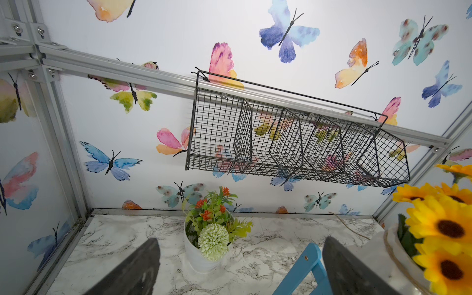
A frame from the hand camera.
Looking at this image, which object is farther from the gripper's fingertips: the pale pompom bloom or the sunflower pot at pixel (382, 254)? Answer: The pale pompom bloom.
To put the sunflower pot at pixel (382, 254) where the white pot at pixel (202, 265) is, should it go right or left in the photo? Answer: Left.
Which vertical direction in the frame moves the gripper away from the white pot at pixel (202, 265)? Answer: Up.
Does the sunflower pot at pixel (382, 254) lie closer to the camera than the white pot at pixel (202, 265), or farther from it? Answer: Closer.
